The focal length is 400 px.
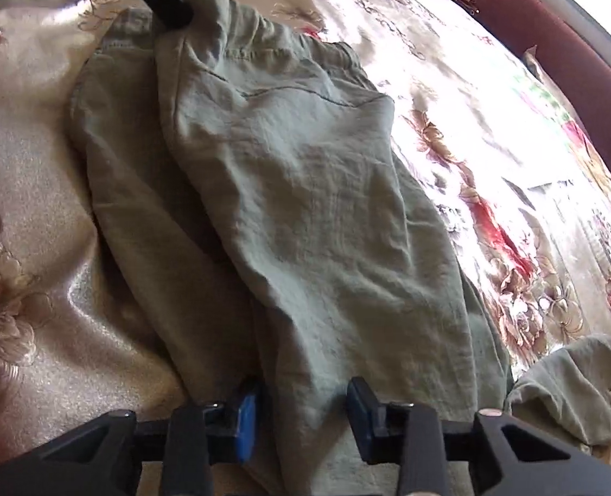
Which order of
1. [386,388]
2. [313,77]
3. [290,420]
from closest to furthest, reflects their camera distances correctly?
1. [290,420]
2. [386,388]
3. [313,77]

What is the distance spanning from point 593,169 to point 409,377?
3.124 feet

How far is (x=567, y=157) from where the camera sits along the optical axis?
2.146ft

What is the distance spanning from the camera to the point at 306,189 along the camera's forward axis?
16.4 cm

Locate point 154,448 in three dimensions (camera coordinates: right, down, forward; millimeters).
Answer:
(-33, 43, 76)

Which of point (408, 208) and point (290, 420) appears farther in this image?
point (408, 208)

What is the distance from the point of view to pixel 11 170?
5.70 inches

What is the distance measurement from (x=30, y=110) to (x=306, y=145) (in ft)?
0.499

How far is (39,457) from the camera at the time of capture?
58 millimetres

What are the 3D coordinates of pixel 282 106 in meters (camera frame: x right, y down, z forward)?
(-0.011, -0.070, 0.191)

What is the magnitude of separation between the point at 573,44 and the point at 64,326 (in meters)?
2.276

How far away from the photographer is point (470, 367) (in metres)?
0.165

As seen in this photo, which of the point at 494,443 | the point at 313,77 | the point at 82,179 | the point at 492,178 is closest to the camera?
the point at 494,443

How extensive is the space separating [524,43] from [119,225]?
218.5 centimetres

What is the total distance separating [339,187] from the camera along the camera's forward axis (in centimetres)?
17.5

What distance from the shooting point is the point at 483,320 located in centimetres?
22.1

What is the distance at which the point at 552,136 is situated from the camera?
68.4 cm

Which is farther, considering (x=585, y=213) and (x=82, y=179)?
(x=585, y=213)

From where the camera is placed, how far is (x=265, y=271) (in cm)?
13.9

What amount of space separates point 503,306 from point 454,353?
6.17 inches

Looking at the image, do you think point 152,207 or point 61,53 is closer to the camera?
point 152,207

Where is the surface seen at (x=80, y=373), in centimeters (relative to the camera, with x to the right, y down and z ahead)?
(-7.9, 4.2, 12.0)

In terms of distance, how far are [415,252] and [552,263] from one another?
0.933 ft
